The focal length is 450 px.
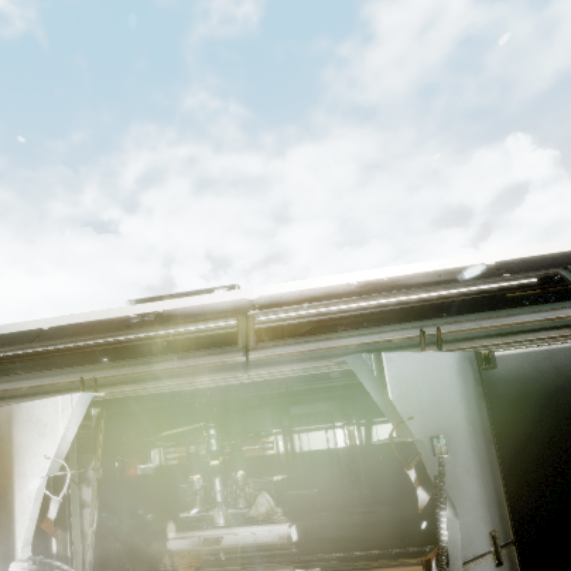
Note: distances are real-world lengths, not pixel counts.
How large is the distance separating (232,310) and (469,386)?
3828 mm

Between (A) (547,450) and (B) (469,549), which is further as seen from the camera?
(A) (547,450)

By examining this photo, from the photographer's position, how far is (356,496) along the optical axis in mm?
11076

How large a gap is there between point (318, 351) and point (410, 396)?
136 centimetres

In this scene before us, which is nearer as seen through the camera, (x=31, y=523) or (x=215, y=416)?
(x=31, y=523)

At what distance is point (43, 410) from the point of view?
3559 mm

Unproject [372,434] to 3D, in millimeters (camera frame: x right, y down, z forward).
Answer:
(2260, 4031, 11898)

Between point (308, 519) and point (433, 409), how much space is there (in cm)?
763

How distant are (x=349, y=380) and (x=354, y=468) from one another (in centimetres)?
248

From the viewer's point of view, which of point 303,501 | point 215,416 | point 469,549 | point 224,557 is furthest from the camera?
point 215,416

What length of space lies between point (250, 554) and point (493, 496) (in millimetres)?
6952

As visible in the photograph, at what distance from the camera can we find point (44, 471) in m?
3.41

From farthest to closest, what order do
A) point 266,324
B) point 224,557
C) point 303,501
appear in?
point 303,501 → point 224,557 → point 266,324

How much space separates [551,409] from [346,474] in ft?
27.7

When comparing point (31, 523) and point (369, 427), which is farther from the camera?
point (369, 427)

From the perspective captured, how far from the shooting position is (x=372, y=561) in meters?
7.81

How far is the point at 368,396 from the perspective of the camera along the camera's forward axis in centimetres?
1217

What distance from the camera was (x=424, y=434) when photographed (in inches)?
135

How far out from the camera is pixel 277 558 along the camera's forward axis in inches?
331

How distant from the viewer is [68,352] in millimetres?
6183

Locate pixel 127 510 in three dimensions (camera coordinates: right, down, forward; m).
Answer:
(-4.48, 6.45, 11.66)

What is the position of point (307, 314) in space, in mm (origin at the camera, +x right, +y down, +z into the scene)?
(255, 424, 5952)

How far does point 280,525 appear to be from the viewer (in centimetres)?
958
